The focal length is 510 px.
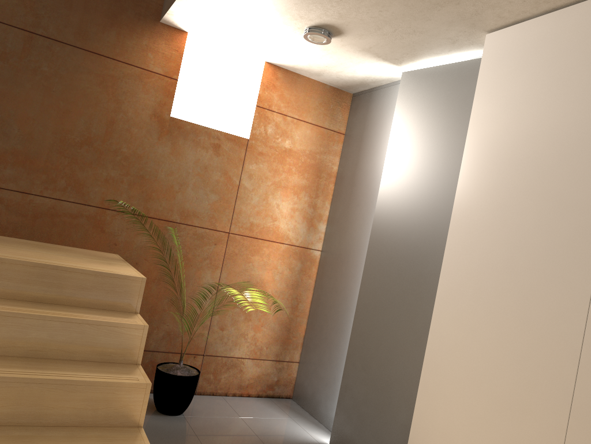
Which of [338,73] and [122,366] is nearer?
[122,366]

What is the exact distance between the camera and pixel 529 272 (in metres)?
2.18

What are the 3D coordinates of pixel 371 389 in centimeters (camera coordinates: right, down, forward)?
(47, 103, 314)

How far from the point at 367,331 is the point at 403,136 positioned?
127 cm

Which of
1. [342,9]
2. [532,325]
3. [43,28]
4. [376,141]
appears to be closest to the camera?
[532,325]

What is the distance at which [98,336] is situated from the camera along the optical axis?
7.33ft

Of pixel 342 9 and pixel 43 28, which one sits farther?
pixel 43 28

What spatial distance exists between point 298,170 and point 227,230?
74cm

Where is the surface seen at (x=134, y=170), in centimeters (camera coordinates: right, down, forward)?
(-109, -35, 346)

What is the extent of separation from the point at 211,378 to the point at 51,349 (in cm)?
181

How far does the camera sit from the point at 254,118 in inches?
151

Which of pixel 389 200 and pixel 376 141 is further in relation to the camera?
pixel 376 141

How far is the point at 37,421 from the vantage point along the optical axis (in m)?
1.92

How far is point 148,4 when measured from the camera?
3.44m

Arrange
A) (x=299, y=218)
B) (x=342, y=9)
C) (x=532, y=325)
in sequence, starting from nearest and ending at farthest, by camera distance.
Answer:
1. (x=532, y=325)
2. (x=342, y=9)
3. (x=299, y=218)

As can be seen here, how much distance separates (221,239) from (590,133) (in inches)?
97.9

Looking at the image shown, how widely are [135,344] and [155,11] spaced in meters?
2.29

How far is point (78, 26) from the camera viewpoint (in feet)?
10.7

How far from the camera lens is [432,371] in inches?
101

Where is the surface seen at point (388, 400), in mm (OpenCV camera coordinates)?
(548, 1053, 3028)

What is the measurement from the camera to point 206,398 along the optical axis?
12.2ft

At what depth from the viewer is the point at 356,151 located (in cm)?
398

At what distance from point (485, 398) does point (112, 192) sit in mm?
2550
